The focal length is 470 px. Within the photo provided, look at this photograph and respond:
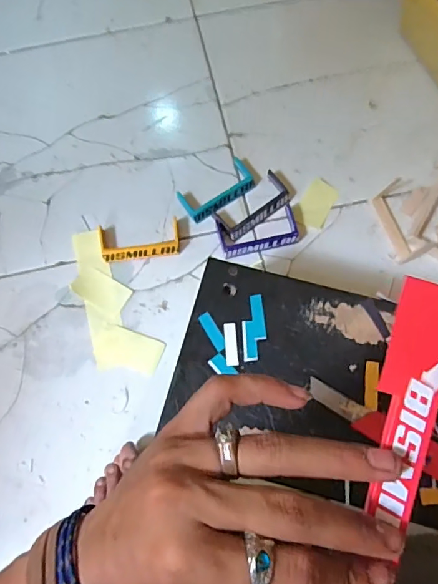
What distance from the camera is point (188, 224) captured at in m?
0.660

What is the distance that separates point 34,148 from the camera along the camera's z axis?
0.708 m

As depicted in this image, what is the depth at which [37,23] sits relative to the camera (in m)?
0.778

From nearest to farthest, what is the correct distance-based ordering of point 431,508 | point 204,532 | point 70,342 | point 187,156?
1. point 204,532
2. point 431,508
3. point 70,342
4. point 187,156

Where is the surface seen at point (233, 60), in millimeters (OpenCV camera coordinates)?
(24, -377, 764)

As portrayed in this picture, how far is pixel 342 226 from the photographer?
0.657 metres

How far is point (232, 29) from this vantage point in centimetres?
77.8

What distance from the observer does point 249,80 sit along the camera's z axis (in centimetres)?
74.7

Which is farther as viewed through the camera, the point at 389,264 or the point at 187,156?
the point at 187,156

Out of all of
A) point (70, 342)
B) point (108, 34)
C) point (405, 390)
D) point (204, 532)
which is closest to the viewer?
point (204, 532)

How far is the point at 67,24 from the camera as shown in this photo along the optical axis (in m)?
0.775

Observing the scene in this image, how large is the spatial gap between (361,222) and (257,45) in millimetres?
362

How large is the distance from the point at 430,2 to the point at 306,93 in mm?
195

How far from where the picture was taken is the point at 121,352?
608 millimetres

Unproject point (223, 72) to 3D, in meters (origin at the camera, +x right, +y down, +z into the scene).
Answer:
(0.006, -0.351, 0.750)

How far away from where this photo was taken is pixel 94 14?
776 millimetres

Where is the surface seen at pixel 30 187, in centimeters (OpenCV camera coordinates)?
(-28.0, -15.5, 69.6)

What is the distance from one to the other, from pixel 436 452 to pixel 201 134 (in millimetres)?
524

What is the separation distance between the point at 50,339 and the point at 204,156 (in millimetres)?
341

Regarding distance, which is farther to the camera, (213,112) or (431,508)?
(213,112)

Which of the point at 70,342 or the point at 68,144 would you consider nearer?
the point at 70,342

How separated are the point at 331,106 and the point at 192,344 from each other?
0.458 meters

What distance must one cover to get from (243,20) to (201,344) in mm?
597
